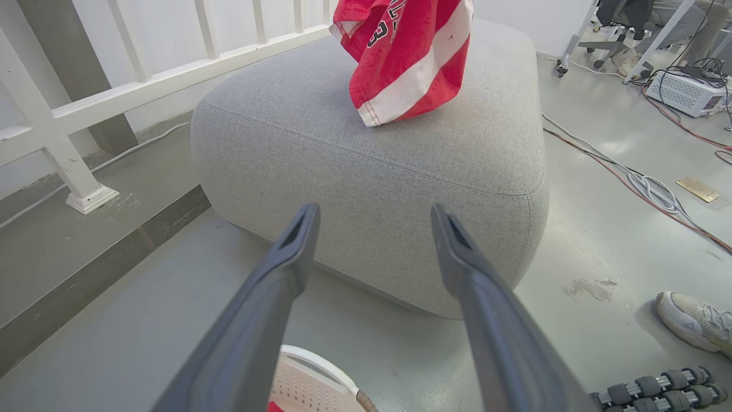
> Let me know the depth of the seat seen at 400,172. A rough figure will do.
32 cm
> What's the camera depth reading for the spot at 590,52? A rough figure will do.
225 cm
> Work out whether the spot at 551,226 or the red garment seen at 412,56 is the more distant one.
the spot at 551,226
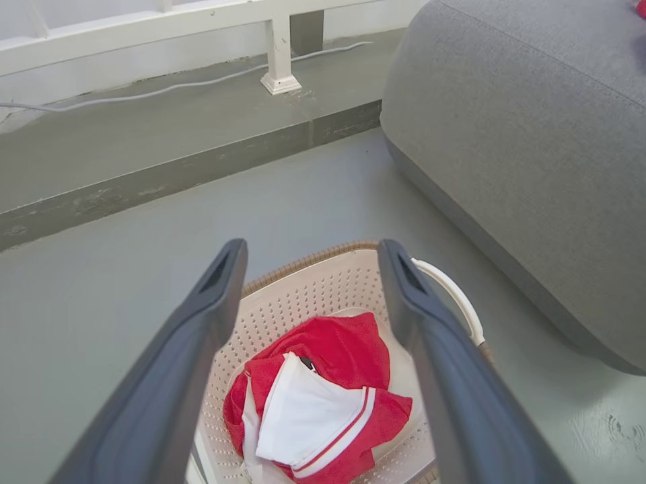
> Let me know the depth of the seat seen at 544,167. A rough figure will do.
35 cm
> What's the camera depth reading for the clothing seen at 342,349? A rough figure will do.
44 cm
> Work out whether the basket seen at 302,296 or the raised concrete step seen at 105,195 is the more distant one.
the raised concrete step
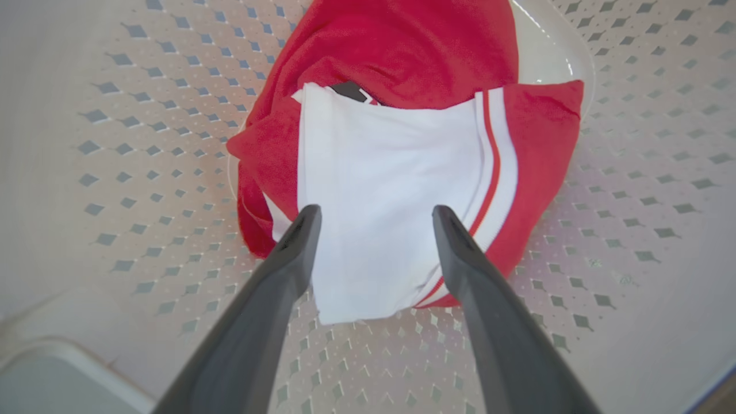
> Let me know the depth of the spot at 287,26. A rough figure will do.
17 cm
> What's the camera depth reading for the large white panel seen at 379,172? A rough figure will do.
15 cm
> Work out whether the spot at 90,14 or the spot at 548,160 is the more distant one.
the spot at 548,160
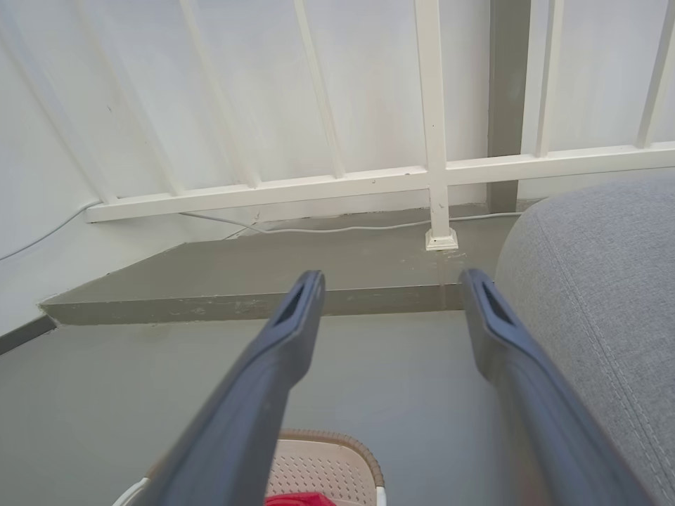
> Let me know the depth of the white railing seen at 422,175. A rough figure will do.
66 cm
> What's the camera depth reading for the spot at 138,419? A rough figure will do.
66 cm
> Work out whether the spot at 78,419 or the spot at 469,144 is the more distant one.
the spot at 469,144
